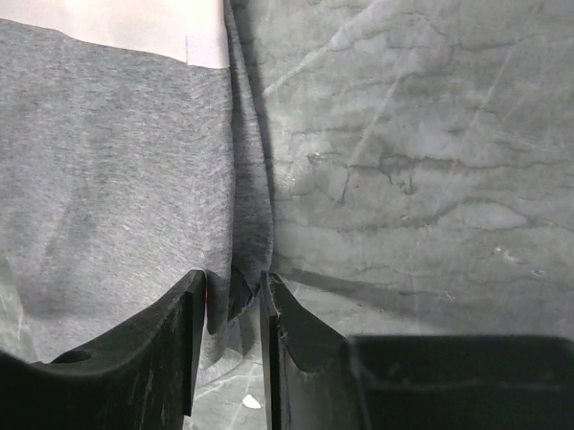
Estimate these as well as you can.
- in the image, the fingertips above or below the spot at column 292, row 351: above
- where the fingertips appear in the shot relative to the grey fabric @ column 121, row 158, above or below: below
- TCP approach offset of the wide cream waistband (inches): 2.1
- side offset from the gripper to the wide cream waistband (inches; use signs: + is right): -0.8
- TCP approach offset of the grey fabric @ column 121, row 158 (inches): 1.8
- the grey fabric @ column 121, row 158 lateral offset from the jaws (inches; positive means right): -1.8
